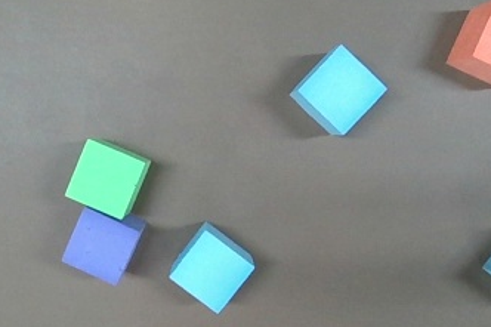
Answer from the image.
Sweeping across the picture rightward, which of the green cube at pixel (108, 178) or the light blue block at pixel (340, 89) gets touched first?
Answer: The green cube.
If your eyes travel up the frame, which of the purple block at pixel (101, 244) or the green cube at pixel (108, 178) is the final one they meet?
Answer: The green cube.
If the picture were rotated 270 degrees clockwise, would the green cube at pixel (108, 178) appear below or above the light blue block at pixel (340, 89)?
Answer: Below.
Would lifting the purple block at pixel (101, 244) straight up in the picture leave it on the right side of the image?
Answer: No.
